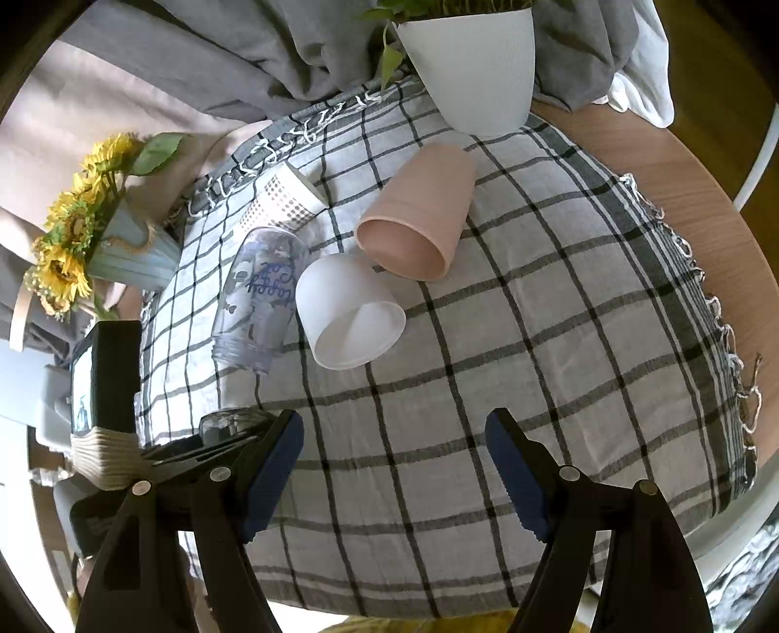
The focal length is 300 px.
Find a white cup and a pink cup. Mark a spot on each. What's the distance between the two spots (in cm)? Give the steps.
White cup: pixel (353, 319), depth ≈ 19.4 cm
Pink cup: pixel (398, 238), depth ≈ 22.6 cm
Offset across the image ≈ 7.2 cm
Depth offset = 22.6 − 19.4 = 3.2 cm
Straight-line distance = √(offset across the image² + depth offset²) = √(7.2² + 3.2²) = 7.9 cm
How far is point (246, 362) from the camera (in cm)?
22.4
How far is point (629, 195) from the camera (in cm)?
18.9
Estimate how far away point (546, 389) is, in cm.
17.8
